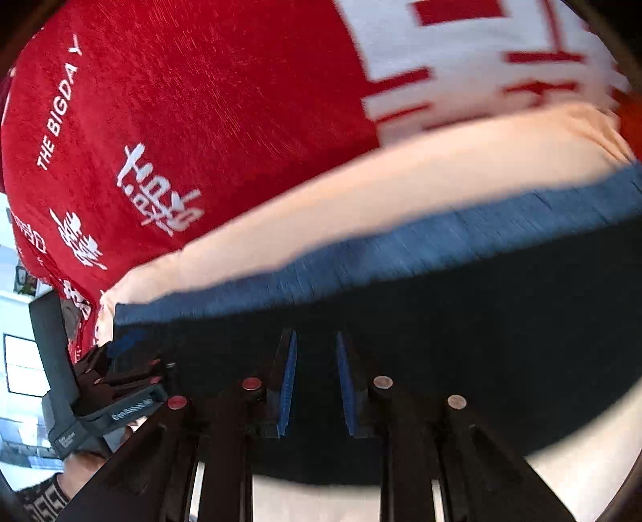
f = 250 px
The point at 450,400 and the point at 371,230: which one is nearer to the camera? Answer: The point at 450,400.
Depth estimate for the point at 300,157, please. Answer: 19.9 cm.
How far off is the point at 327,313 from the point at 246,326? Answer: 7.5 cm.
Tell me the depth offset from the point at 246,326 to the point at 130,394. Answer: -7.3 cm.
